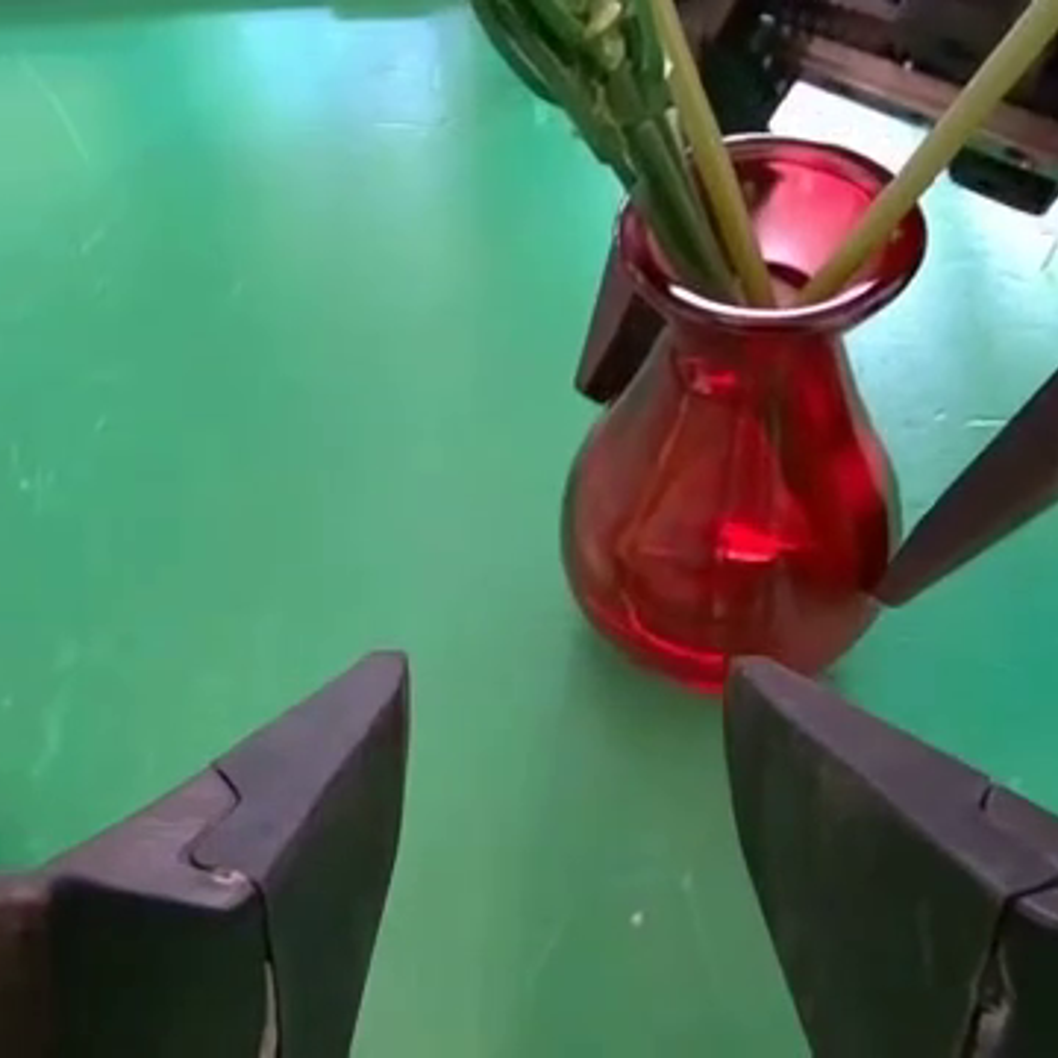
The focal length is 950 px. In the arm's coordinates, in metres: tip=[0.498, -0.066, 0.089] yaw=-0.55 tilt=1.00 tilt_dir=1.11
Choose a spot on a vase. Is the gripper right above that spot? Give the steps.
Vase: at (730, 504)
Where the gripper would land: (592, 923)
Offset right in the picture ~ 0.029 m
Offset up in the picture ~ 0.051 m
Picture right, in the arm's axes = (cos(yaw), sin(yaw)) = (cos(-0.55), sin(-0.55)) = (0.853, -0.523)
Picture up, in the arm's axes = (-sin(yaw), cos(yaw)) = (0.523, 0.853)
Move = offset right * picture right + offset up * picture up = 0.029 * (0.853, -0.523) + 0.051 * (0.523, 0.853) = (0.051, 0.028) m
New position = tip + move = (0.498, -0.066) + (0.051, 0.028) = (0.549, -0.038) m
Distance to move = sqrt(0.051**2 + 0.028**2) = 0.058 m
Lined up (within 0.02 m)? 0.058 >= 0.02, so no
